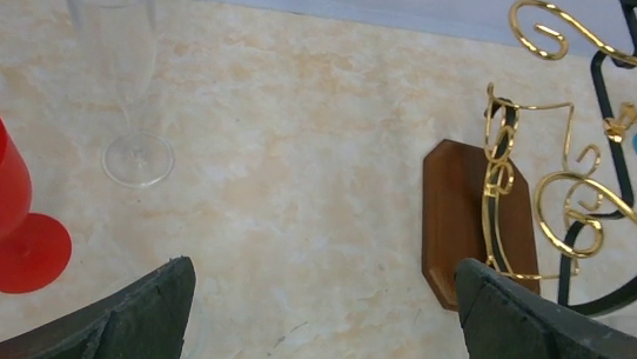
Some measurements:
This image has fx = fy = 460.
Which direction, left or right, aligns the end effector with the red goblet?
=> left
How far is the red goblet beyond where the jaws currently end, along the gripper axis?
=> roughly 147 mm
